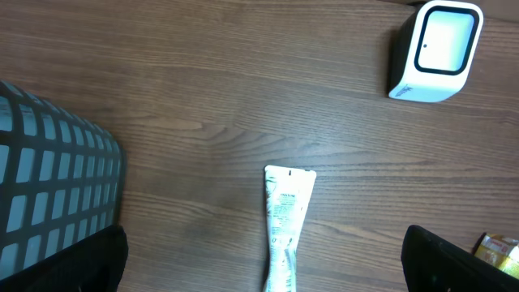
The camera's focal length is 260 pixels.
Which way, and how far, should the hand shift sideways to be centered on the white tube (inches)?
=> Roughly 1.6 inches right for the white tube.
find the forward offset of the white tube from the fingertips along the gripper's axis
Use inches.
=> Around 10.2 inches to go.
